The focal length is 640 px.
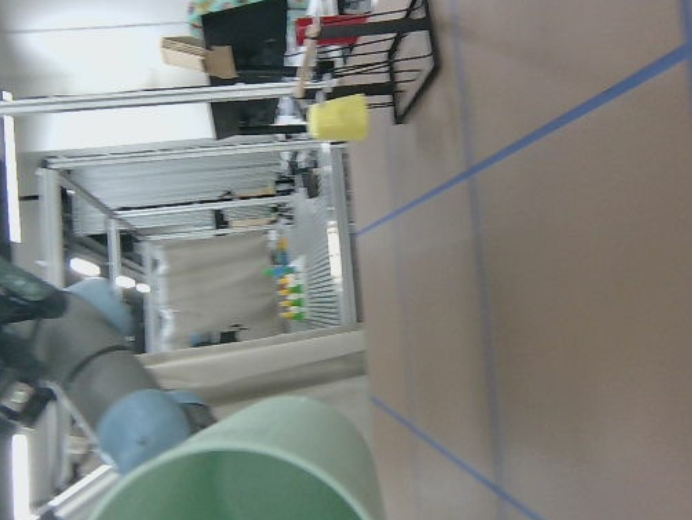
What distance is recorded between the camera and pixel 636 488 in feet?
1.734

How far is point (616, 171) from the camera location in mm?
503

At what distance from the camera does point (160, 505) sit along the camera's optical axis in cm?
18.1

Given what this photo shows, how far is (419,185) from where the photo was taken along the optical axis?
1025mm

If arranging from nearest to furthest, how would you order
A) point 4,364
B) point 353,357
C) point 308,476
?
point 308,476 → point 4,364 → point 353,357

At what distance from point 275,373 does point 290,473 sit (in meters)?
1.923

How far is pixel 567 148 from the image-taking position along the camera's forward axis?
57.2cm

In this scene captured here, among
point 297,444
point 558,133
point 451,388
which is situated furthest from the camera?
point 451,388

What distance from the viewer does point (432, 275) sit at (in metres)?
1.007

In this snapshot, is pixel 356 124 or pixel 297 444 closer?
pixel 297 444

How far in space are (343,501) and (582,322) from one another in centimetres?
43.6

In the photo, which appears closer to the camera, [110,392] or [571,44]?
[571,44]

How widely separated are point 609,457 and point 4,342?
535mm

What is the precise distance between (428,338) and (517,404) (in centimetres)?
33.5

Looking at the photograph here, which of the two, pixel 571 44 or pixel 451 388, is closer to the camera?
pixel 571 44

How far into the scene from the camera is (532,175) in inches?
25.21

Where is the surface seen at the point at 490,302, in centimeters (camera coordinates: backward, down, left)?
(-79.0, 5.2, -17.8)

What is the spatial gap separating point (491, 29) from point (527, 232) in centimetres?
23.0

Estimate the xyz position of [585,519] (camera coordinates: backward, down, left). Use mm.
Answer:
(-614, 245, -226)

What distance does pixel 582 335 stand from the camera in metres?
0.584

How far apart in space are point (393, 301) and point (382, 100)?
0.397 m

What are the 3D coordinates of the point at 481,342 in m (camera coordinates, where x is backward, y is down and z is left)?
(-0.831, 0.107, -0.176)

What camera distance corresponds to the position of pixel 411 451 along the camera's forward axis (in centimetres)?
123.4
